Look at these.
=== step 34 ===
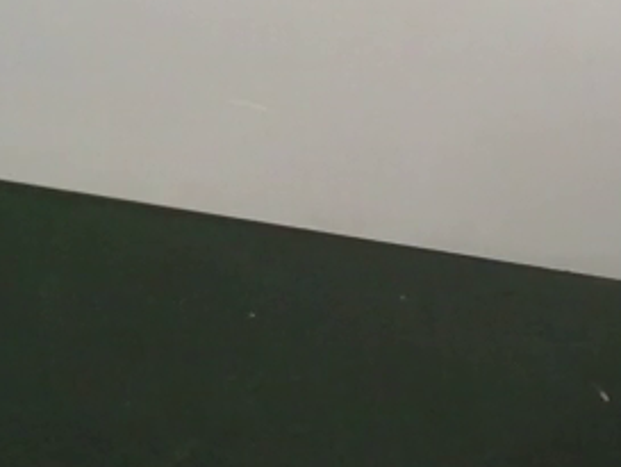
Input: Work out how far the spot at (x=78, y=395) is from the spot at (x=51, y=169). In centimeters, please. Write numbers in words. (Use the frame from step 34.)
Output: Twenty-one centimetres.
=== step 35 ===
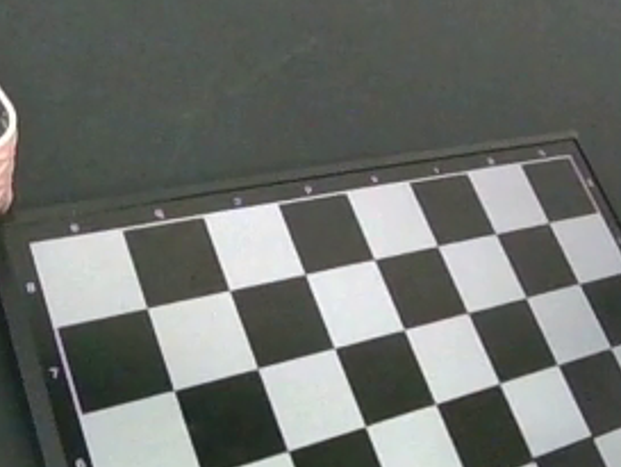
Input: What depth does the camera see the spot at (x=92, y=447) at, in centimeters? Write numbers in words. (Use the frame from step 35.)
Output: Twenty-nine centimetres.
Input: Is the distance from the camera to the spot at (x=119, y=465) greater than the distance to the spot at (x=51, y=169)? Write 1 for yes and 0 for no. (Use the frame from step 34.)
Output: 0
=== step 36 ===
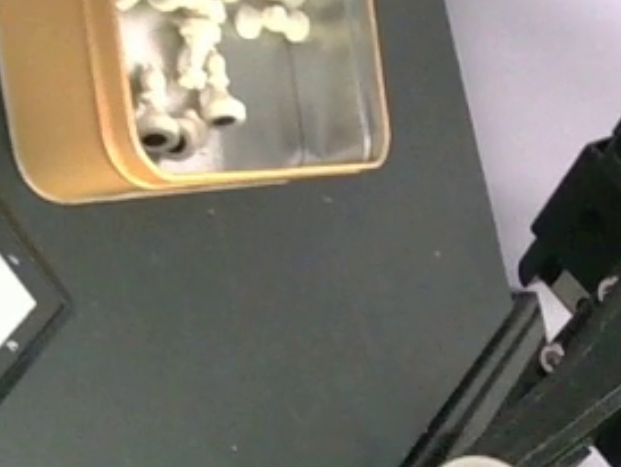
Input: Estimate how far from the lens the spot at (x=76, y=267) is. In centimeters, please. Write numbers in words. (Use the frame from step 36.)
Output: Thirty-four centimetres.
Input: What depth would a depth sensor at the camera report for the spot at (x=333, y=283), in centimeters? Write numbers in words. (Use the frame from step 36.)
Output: Forty-nine centimetres.
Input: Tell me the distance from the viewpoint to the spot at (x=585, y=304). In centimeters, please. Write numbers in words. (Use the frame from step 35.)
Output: Thirty-nine centimetres.
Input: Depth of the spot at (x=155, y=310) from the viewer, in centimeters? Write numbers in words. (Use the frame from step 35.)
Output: Thirty-two centimetres.
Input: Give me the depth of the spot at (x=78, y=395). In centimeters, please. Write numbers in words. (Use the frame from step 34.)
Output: Forty-nine centimetres.
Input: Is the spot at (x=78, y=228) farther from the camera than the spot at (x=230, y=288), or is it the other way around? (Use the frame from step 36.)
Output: The spot at (x=230, y=288).
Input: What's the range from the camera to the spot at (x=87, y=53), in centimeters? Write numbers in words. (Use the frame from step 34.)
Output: Fifty-nine centimetres.
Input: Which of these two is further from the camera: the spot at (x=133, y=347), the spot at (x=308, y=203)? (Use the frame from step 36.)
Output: The spot at (x=308, y=203).
